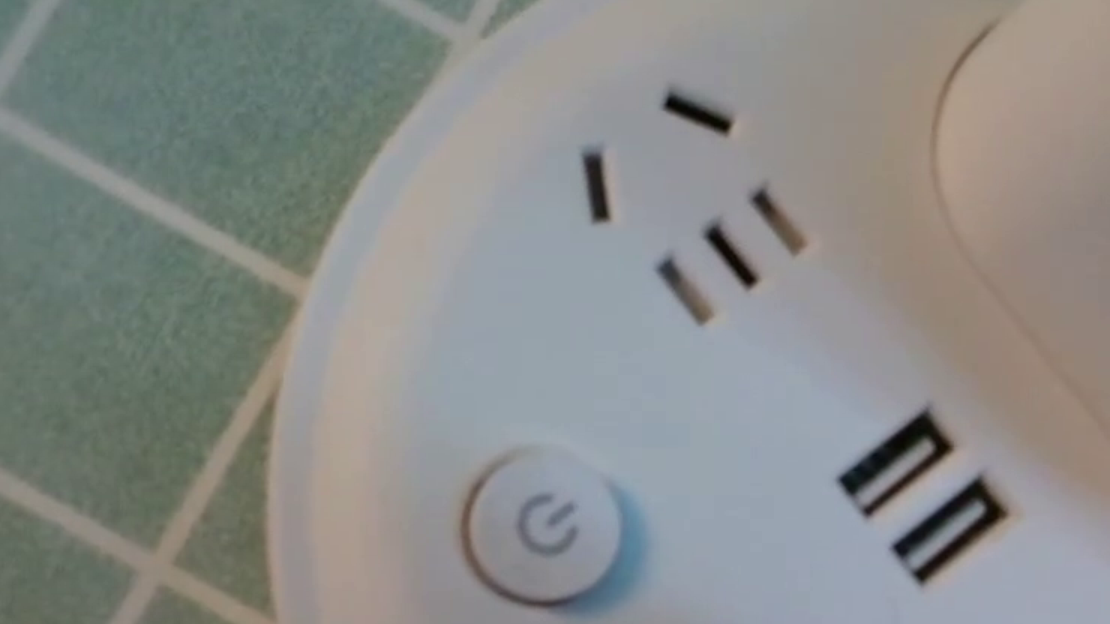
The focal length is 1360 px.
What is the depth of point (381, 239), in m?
0.13
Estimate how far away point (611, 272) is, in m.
0.13
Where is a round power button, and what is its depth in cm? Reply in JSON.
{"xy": [545, 512], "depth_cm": 12.6}
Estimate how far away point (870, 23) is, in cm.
13.5
